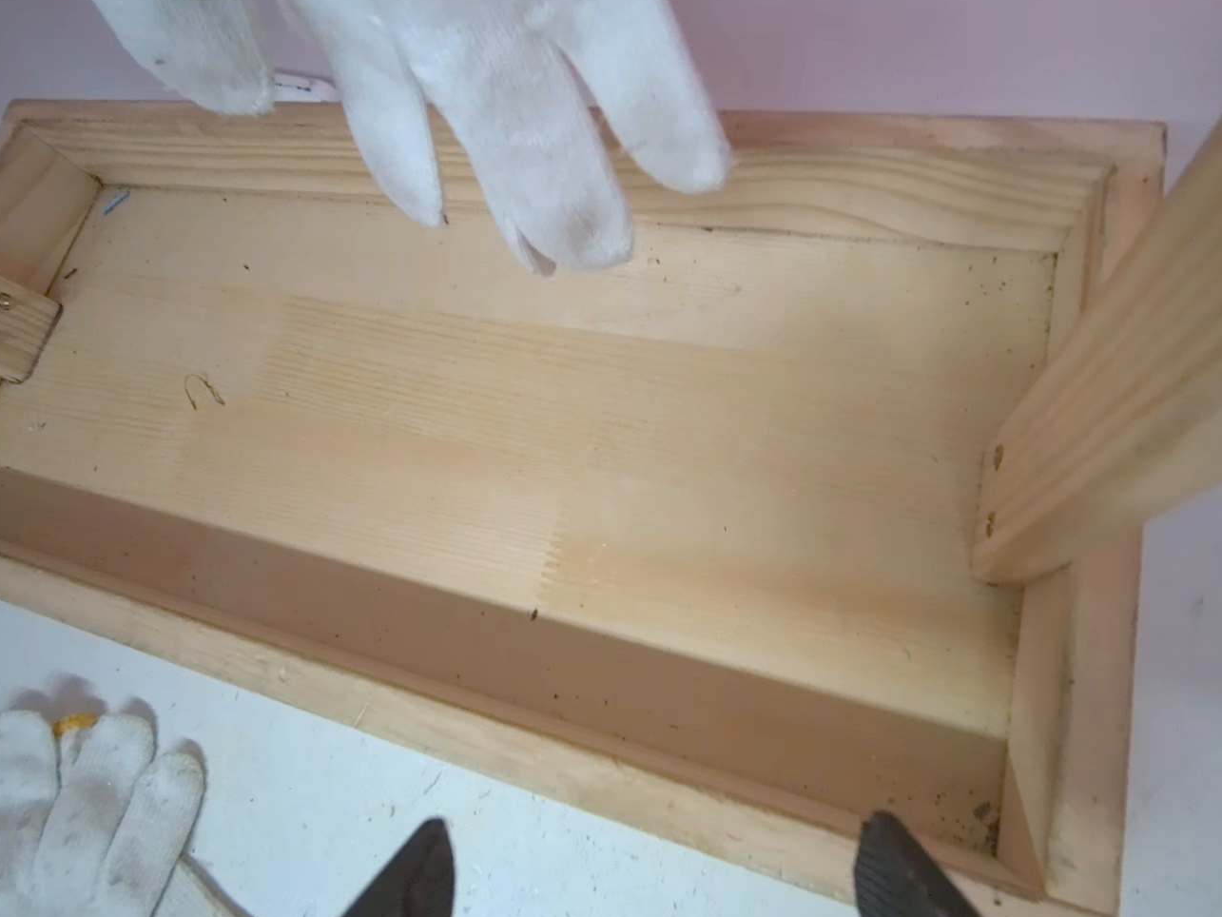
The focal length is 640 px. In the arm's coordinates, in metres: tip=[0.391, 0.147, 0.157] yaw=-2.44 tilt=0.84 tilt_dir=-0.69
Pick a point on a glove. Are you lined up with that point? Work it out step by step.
Glove: pixel (461, 18)
Spot straight below the gripper: (731, 800)
Gap right in the image ≈ -0.046 m
Gap up in the image ≈ 0.158 m
Image right, in the arm's axes = (cos(yaw), sin(yaw)) = (cos(-2.44), sin(-2.44)) = (-0.764, -0.645)
Image up, in the arm's axes = (-sin(yaw), cos(yaw)) = (0.645, -0.764)
Move = gap right × image right + gap up × image up = -0.046 × (-0.764, -0.645) + 0.158 × (0.645, -0.764) = (0.137, -0.091) m
Goal = tip + move = (0.391, 0.147) + (0.137, -0.091) = (0.528, 0.056) m
Length of the move = √(0.137² + (-0.091)²) = 0.164 m
Lined up (within 0.02 m)? 0.164 ≥ 0.02, so no
